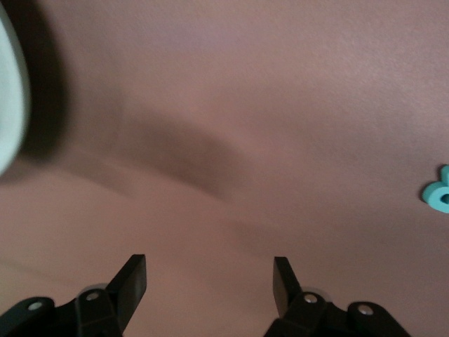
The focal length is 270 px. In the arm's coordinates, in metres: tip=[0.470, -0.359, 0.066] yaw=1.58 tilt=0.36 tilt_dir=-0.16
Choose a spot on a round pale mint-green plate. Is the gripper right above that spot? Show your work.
Round pale mint-green plate: at (15, 83)
Where the gripper would land: (219, 207)
Gap right in the image ≈ -0.117 m
Gap up in the image ≈ 0.106 m
Image right, in the arm's axes = (cos(yaw), sin(yaw)) = (cos(1.58), sin(1.58)) = (-0.009, 1.000)
Image up, in the arm's axes = (-sin(yaw), cos(yaw)) = (-1.000, -0.009)
Move = gap right × image right + gap up × image up = -0.117 × (-0.009, 1.000) + 0.106 × (-1.000, -0.009) = (-0.105, -0.118) m
New position = tip + move = (0.470, -0.359) + (-0.105, -0.118) = (0.365, -0.477) m
Distance to move = √((-0.105)² + (-0.118)²) = 0.158 m
Lined up (within 0.02 m)? 0.158 ≥ 0.02, so no
